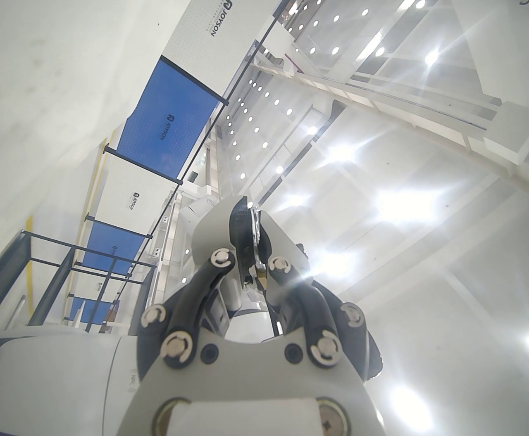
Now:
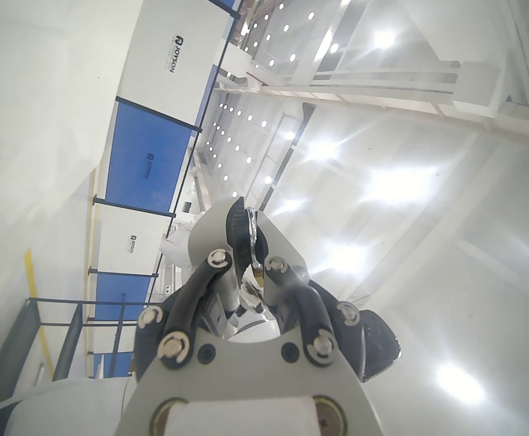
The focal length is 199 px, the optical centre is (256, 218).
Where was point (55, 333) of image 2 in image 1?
[42, 270]
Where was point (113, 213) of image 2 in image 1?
[121, 166]
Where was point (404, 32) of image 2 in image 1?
[454, 54]
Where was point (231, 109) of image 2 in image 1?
[260, 88]
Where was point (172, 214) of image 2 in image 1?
[179, 182]
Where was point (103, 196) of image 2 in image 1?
[115, 147]
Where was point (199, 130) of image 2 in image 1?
[225, 103]
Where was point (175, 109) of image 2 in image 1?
[206, 75]
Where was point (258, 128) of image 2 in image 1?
[282, 115]
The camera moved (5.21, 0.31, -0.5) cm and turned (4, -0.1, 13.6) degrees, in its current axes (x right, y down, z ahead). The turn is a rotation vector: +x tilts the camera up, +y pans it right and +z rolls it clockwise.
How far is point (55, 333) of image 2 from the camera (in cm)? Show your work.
Same point in image 1: (42, 270)
Lens distortion: too large to triangulate
Depth by eye ≈ 213.8 cm
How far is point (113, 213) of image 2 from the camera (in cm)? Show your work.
Same point in image 1: (121, 166)
Lens distortion: small
Corrected for the turn = (121, 166) rotated by (-4, 0.1, -13.6) degrees = (116, 213)
Disparity in x = 116 − 113 = 3 px, too small to triangulate
Depth by eye ≈ 312.2 cm
